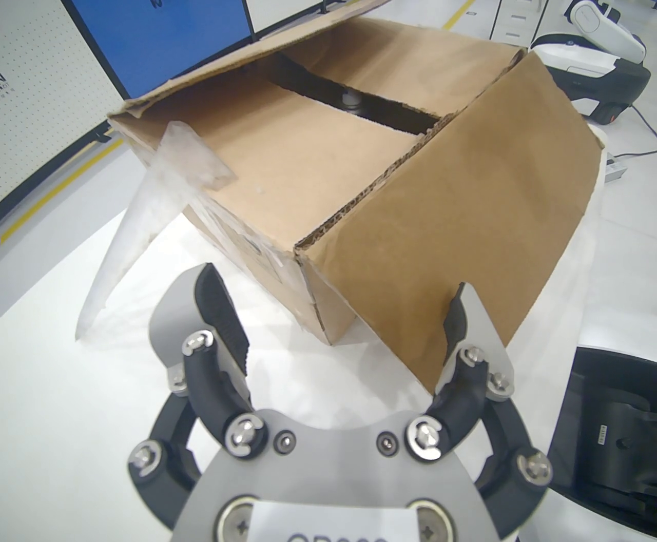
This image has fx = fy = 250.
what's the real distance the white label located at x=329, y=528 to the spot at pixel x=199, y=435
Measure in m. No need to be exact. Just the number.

0.23

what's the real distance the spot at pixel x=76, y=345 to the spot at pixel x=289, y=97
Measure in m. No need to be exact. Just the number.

0.35

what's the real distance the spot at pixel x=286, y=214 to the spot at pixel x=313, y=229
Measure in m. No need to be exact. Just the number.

0.02

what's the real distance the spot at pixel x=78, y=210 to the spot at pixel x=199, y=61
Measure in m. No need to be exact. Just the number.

1.67

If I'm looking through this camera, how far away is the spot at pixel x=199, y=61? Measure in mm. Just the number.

2030

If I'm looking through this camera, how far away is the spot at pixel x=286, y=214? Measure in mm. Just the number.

125

